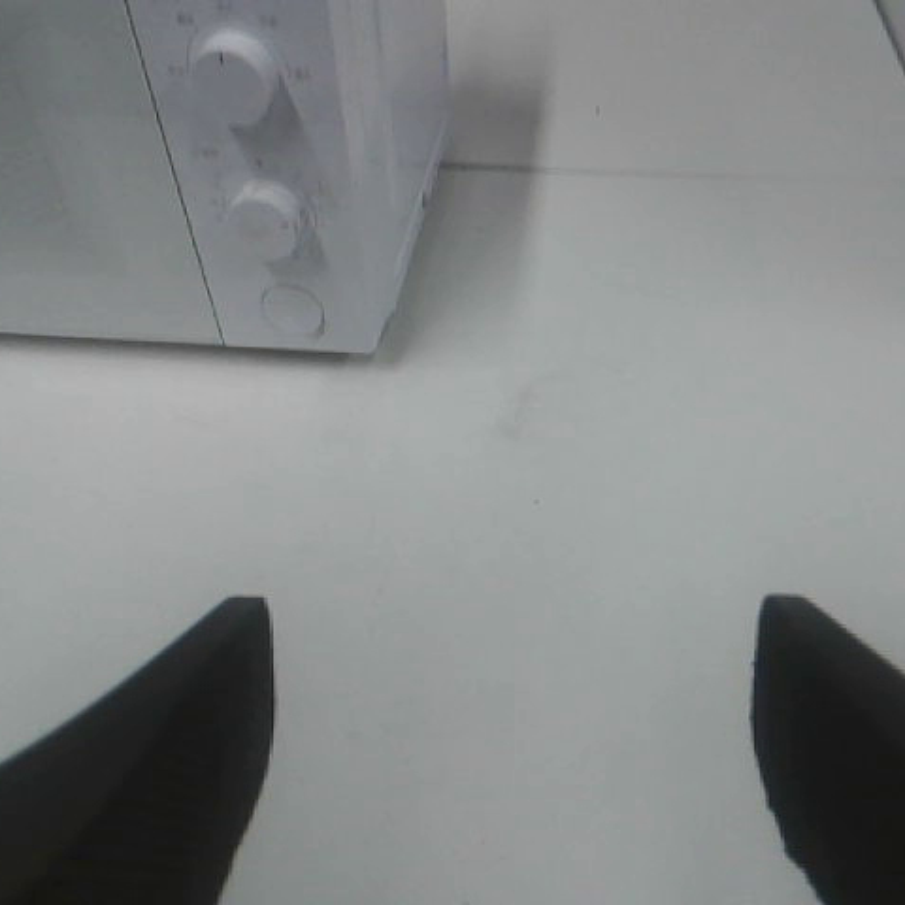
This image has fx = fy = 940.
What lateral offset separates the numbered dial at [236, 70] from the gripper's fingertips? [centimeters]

My estimate is 11.7 centimeters to the left.

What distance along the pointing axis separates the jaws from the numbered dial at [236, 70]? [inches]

13.8 inches ahead.

